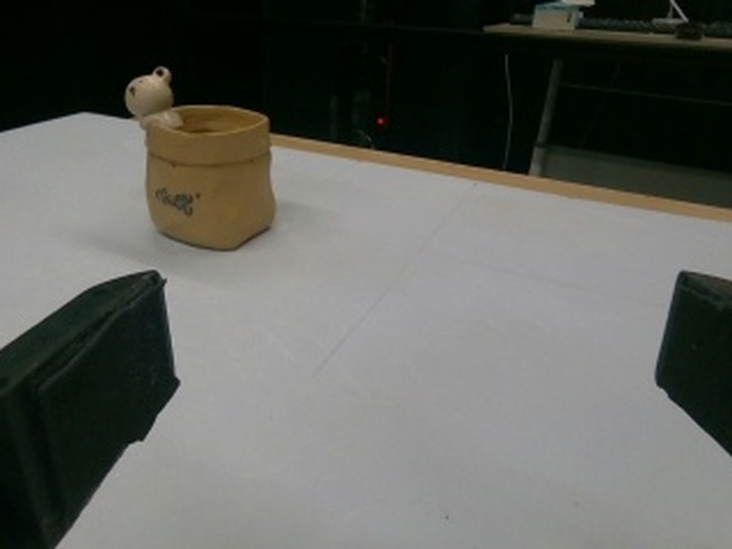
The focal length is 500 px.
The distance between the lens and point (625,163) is 157.0 cm.
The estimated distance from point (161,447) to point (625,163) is 170.5 cm.
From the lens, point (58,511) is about 6.1 cm away.
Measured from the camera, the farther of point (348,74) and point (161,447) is point (348,74).
